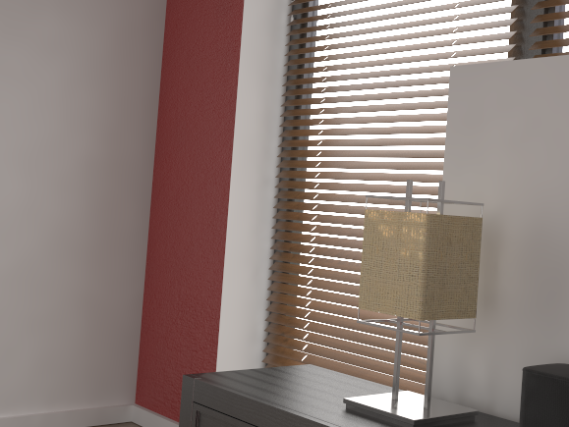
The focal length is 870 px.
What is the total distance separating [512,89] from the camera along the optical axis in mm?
1923

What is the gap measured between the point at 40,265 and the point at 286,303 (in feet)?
2.83

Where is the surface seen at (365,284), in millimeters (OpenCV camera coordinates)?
(169, 148, 1829)

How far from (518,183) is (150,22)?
181 centimetres

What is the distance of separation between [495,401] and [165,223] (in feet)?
5.28

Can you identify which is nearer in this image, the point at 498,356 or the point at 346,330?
the point at 498,356

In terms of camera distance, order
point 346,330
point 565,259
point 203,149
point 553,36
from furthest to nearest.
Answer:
point 203,149 > point 346,330 > point 553,36 > point 565,259

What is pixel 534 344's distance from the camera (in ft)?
6.08

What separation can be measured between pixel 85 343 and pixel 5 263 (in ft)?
1.39

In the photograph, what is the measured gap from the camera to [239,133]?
2916 mm

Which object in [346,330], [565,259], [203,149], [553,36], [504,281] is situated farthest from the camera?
[203,149]

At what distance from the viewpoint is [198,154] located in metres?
3.06

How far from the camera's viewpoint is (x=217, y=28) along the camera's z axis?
9.88ft

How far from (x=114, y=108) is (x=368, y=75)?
101 centimetres

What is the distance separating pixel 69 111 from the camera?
121 inches

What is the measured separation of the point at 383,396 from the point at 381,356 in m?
0.68

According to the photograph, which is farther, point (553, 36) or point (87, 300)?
point (87, 300)

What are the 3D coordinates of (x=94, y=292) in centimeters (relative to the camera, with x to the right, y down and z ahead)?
(-68, 28, 317)

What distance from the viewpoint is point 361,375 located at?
8.64 ft

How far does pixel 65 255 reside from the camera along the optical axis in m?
3.09

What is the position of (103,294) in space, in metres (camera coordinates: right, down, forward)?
(-0.65, 0.29, 3.19)

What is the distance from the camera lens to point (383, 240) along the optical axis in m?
1.79

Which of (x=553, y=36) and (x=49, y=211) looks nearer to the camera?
(x=553, y=36)
